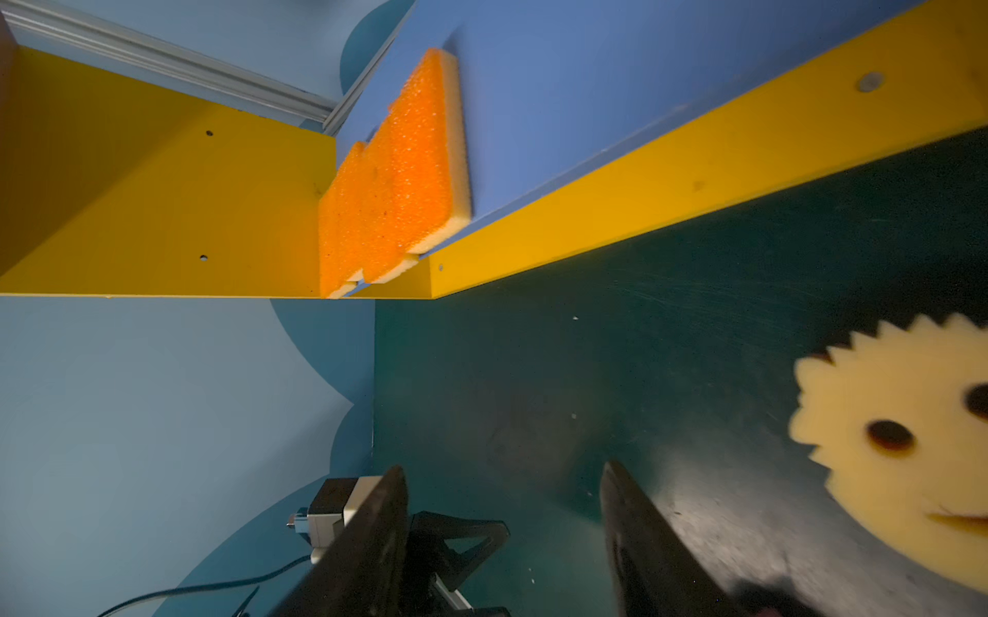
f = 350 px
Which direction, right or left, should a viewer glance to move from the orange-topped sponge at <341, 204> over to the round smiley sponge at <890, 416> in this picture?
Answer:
Right
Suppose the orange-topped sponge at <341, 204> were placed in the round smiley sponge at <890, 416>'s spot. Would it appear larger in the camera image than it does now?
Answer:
Yes
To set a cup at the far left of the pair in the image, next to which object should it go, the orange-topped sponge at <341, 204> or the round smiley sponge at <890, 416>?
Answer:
The orange-topped sponge
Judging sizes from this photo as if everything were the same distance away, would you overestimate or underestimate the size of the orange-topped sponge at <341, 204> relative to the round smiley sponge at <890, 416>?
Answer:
Underestimate
